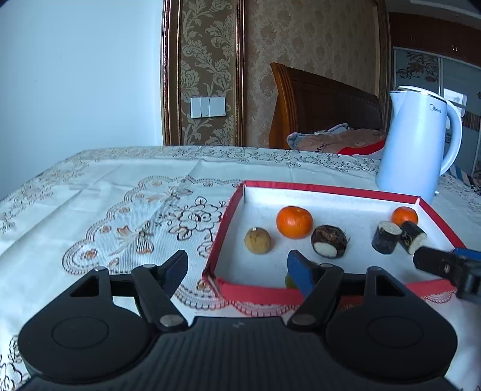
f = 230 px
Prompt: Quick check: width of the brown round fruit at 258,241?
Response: 28 mm

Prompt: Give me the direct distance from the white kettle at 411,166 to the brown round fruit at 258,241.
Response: 355 mm

